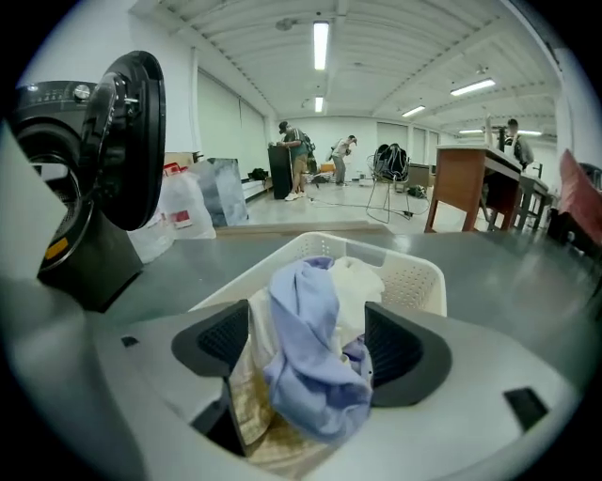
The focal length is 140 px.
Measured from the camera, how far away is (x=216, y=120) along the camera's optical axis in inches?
77.05

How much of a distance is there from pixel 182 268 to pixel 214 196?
3.614 feet

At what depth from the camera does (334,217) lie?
1764 mm

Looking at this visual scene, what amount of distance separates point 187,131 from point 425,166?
16.300ft

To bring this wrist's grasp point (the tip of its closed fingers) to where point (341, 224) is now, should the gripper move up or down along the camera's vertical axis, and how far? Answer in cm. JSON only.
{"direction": "up", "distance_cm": 14.2}

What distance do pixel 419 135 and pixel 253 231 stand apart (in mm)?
7231

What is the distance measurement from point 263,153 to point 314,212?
3853 mm

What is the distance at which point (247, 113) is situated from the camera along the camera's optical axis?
3.052m

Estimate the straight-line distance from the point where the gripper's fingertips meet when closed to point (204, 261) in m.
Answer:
0.541

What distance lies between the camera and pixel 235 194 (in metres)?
1.632

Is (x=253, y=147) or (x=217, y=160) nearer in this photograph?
(x=217, y=160)

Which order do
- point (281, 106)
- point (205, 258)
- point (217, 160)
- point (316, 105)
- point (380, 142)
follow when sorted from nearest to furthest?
point (205, 258), point (217, 160), point (316, 105), point (281, 106), point (380, 142)

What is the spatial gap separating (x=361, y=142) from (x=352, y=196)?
378.0 centimetres

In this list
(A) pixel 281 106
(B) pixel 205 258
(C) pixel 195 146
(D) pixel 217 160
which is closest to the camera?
(B) pixel 205 258

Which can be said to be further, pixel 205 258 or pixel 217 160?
pixel 217 160

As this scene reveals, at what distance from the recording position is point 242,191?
1815mm

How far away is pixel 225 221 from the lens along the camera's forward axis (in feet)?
4.681

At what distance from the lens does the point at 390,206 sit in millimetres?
2061

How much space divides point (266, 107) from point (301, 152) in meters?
3.272

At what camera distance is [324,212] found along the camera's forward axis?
6.441 ft

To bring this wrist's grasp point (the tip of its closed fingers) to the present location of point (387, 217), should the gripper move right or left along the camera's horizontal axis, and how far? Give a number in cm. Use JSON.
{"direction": "right", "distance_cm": 106.1}

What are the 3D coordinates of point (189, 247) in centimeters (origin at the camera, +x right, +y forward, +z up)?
(-57.0, 59.5, -5.9)

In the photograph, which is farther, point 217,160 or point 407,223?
point 407,223

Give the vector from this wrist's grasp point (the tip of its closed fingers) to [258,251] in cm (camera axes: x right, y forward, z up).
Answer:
(-17.1, 42.9, -0.8)

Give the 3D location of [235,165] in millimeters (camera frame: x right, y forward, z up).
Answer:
(-862, 1587, 887)

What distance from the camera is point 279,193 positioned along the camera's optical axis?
2890 mm

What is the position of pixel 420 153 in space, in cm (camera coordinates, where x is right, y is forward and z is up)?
(486.7, 439.5, 342.4)
